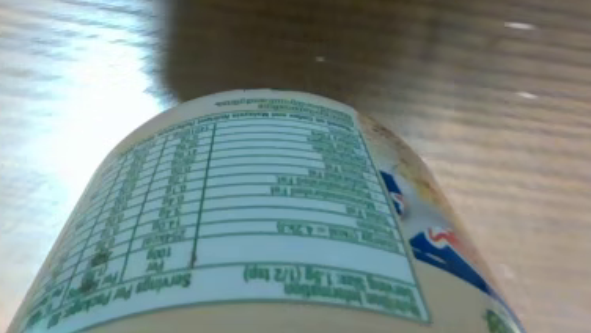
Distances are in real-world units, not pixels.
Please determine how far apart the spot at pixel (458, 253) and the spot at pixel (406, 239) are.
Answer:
0.9cm
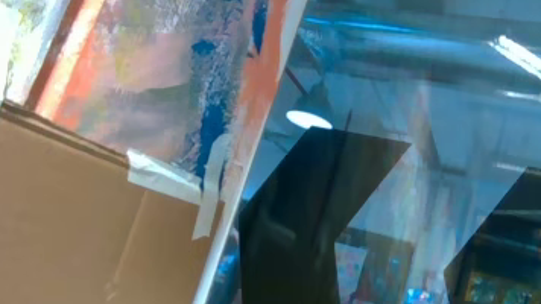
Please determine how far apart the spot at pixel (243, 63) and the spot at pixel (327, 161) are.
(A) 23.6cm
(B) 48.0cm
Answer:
A
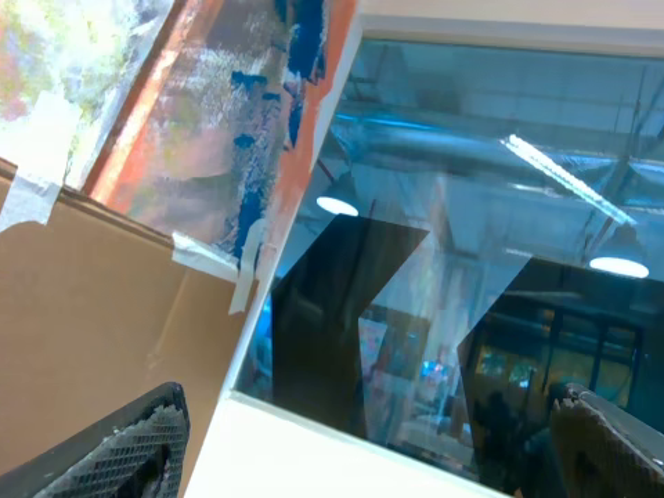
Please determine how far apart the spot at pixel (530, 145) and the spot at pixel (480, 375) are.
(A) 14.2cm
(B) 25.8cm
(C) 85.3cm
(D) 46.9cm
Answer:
D
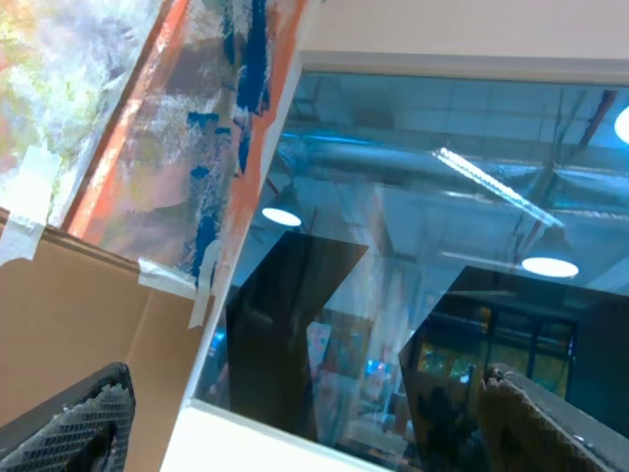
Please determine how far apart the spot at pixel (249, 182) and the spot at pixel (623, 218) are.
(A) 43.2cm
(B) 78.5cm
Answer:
B
